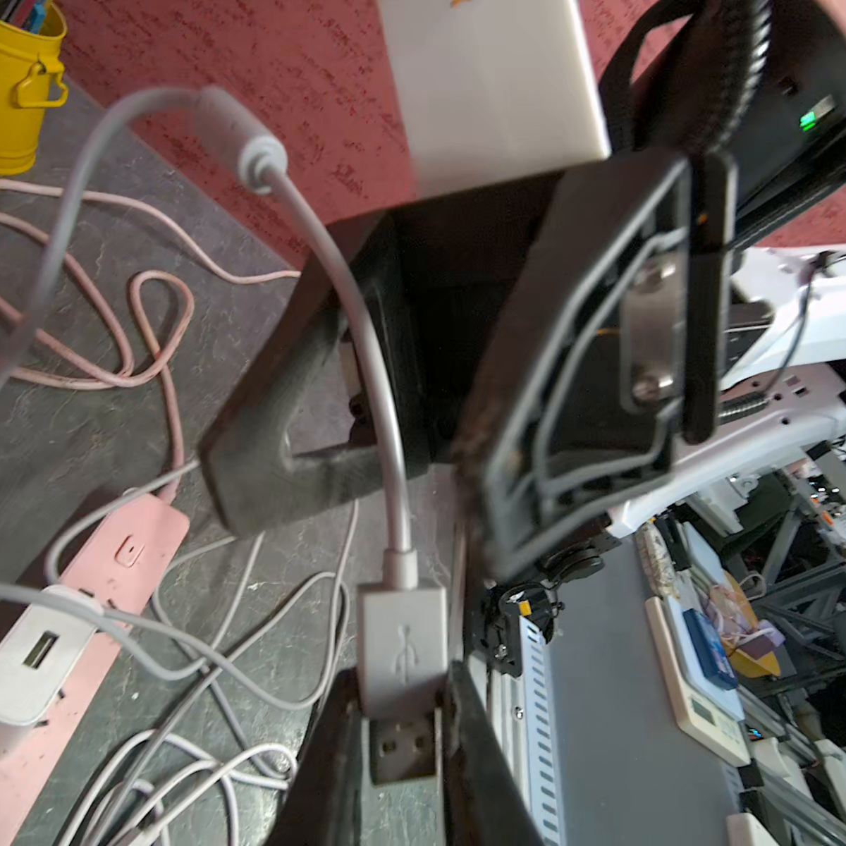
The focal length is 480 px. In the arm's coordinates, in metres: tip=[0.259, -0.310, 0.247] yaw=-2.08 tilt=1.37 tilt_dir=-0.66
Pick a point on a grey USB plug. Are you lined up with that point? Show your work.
Grey USB plug: pixel (402, 636)
Spot straight below the gripper: (400, 688)
Offset right in the image: about -0.009 m
Offset up in the image: about 0.003 m
Image right, in the arm's axes = (cos(yaw), sin(yaw)) = (cos(-2.08), sin(-2.08)) = (-0.487, -0.873)
Image up, in the arm's axes = (-sin(yaw), cos(yaw)) = (0.873, -0.487)
Move = offset right * image right + offset up * image up = -0.009 * (-0.487, -0.873) + 0.003 * (0.873, -0.487) = (0.007, 0.006) m
Target = tip + move = (0.259, -0.310) + (0.007, 0.006) = (0.266, -0.304) m
Distance to move = sqrt(0.007^2 + 0.006^2) = 0.009 m
Lined up (within 0.02 m)? 0.009 < 0.02, so yes
